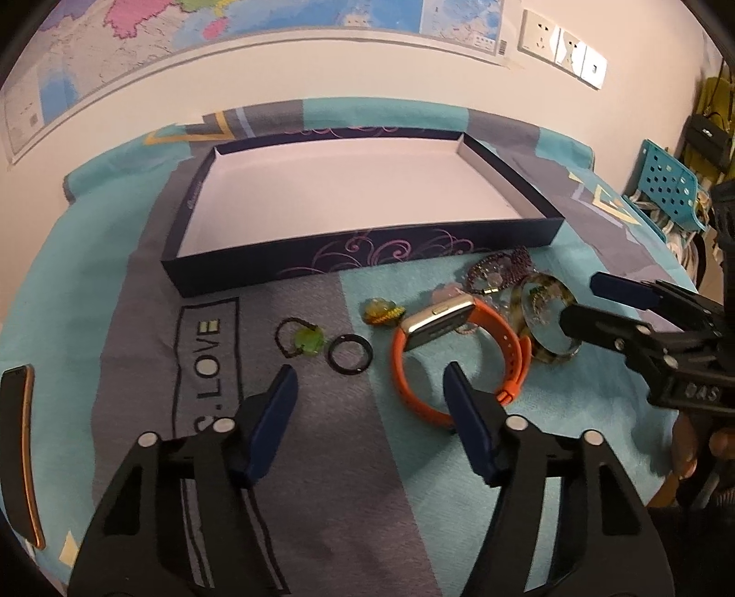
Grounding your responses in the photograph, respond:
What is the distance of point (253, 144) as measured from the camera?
0.251 meters

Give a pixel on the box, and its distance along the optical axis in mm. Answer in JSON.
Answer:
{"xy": [322, 264], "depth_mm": 165}

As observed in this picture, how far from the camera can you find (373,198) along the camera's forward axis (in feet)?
0.746

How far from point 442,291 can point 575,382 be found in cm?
10.6

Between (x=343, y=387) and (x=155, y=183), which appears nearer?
(x=343, y=387)

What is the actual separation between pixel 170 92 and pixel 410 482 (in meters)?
0.487

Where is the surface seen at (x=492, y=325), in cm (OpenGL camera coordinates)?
(6.5, -1.6, -14.0)

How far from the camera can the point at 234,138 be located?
315 mm

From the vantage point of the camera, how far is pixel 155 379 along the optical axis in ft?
0.377

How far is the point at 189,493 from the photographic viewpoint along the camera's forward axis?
0.274 feet

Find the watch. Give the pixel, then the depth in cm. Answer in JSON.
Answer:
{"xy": [460, 349], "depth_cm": 14.7}

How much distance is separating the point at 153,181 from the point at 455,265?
35.4 cm

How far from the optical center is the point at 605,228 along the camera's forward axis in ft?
0.848

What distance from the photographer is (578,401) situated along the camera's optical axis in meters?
0.126

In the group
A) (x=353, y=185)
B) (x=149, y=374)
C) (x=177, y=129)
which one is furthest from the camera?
(x=177, y=129)

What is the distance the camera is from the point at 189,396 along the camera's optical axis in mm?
114

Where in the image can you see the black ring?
(348,352)

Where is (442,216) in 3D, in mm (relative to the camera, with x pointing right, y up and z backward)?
(60, 66, -221)

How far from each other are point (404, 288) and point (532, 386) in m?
0.097

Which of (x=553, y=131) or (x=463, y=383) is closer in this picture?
(x=463, y=383)
